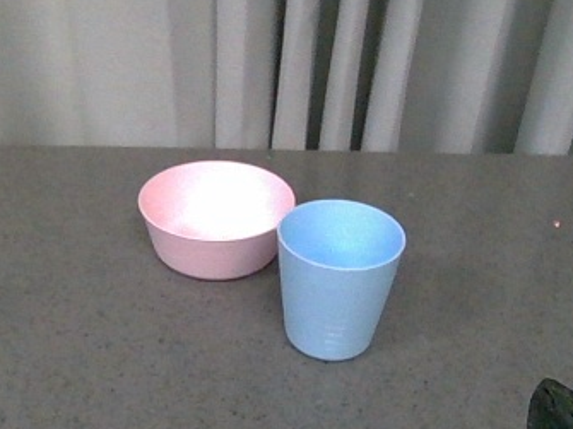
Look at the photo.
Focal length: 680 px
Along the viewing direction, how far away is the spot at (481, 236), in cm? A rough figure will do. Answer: 59 centimetres
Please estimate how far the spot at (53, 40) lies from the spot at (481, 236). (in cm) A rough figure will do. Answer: 44 centimetres
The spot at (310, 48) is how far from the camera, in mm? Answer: 652 millimetres
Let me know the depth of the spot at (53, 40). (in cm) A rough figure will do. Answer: 65 centimetres
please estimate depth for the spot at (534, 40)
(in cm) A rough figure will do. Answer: 71 centimetres
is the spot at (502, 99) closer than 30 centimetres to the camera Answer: No
